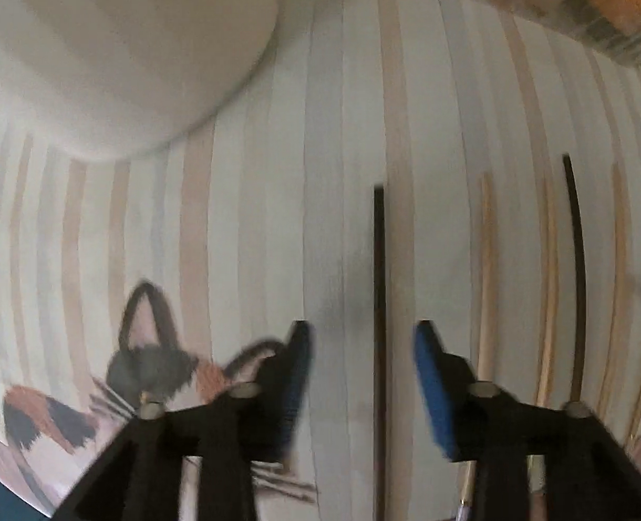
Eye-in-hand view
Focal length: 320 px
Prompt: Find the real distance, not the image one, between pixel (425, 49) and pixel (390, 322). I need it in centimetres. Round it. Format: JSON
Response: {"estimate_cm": 16}

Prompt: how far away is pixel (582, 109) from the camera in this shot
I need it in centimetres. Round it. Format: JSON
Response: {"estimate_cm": 15}

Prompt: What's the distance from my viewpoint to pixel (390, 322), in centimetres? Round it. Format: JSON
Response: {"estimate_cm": 15}

